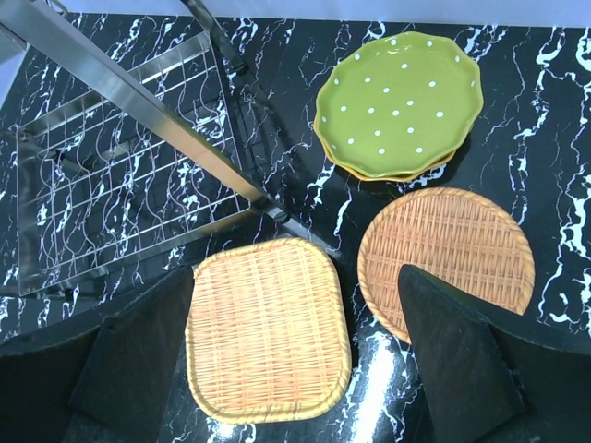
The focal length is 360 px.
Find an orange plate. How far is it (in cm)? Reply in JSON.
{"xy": [373, 179], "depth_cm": 43.0}
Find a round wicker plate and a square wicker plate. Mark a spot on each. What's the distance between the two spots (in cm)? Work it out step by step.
Round wicker plate: pixel (443, 249), depth ≈ 39.3 cm
Square wicker plate: pixel (268, 332), depth ≈ 43.1 cm
Offset across the image ≈ 21.9 cm
Depth offset = 43.1 − 39.3 = 3.8 cm
Total distance = √(offset across the image² + depth offset²) = √(21.9² + 3.8²) = 22.2 cm
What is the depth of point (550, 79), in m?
0.422
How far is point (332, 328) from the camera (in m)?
0.395
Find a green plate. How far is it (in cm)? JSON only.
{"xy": [397, 101], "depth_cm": 44.3}
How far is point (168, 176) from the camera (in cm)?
56.0
